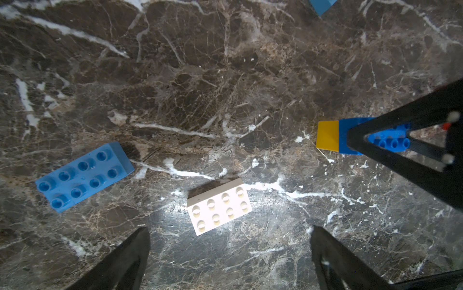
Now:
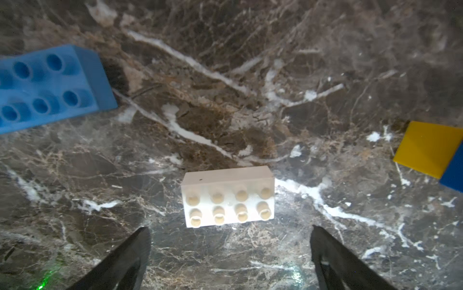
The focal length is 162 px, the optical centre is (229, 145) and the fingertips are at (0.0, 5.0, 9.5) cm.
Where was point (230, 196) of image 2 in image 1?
[220, 205]
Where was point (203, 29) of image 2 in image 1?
[179, 110]
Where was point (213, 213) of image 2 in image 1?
[212, 219]
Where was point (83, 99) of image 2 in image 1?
[118, 171]
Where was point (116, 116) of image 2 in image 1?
[134, 176]
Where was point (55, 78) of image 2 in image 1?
[102, 165]
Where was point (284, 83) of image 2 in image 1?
[234, 125]
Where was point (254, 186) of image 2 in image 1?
[234, 193]
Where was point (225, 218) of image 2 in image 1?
[220, 220]
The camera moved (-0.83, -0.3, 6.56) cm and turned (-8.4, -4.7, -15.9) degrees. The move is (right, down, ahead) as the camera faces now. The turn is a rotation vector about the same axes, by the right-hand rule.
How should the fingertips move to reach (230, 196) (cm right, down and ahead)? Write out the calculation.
Same point in image 1: (220, 205)
Lens distortion: small, but non-square pixels can throw off triangulation
Estimated depth: about 11.1 cm
Right of the camera: about 0.0 cm
Down from the camera: about 3.3 cm
From the fingertips = (right, down, depth) - fingertips = (0.0, 3.3, 11.1) - (0.0, 5.0, 9.5) = (0.0, -1.7, 1.6) cm
Between the fingers? no
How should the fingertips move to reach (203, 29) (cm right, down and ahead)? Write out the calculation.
Same point in image 1: (179, 110)
Lens distortion: small
With the camera's turn undone = (179, 110) rotated by (8.4, 4.7, 15.9) degrees = (206, 74)
Disparity in y = 74 - 29 = 45 px
Pixels from centre = 74 - 145 = -71 px
Depth = (focal length * move down - pixels from centre * move ahead) / disparity = (162 * (-0.3) - (-71) * 6.56) / 45 = (-48.6 - (-465.76)) / 45 = 417.16 / 45 = 9.3 cm
Right of the camera: about -1.5 cm
Down from the camera: about -6.2 cm
From the fingertips = (right, down, depth) - fingertips = (-1.5, -6.2, 9.3) - (0.0, 5.0, 9.5) = (-1.5, -11.2, -0.2) cm
Between the fingers? no
